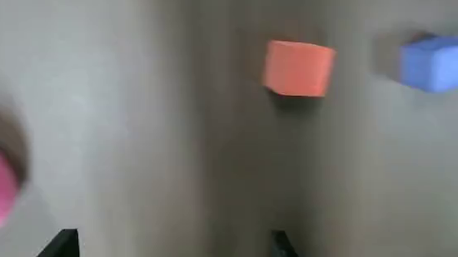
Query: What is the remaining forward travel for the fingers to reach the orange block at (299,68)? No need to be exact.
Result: Estimated 270 millimetres.
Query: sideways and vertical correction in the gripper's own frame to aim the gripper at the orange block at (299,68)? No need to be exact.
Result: Shift 139 millimetres right and 96 millimetres up.
